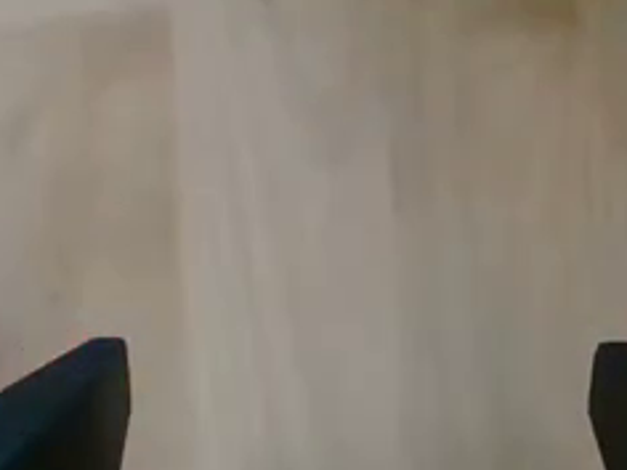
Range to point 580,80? 18.7 cm
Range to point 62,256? 18.6 cm
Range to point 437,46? 19.4 cm
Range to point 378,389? 16.8 cm
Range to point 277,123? 19.1 cm
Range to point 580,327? 16.8 cm
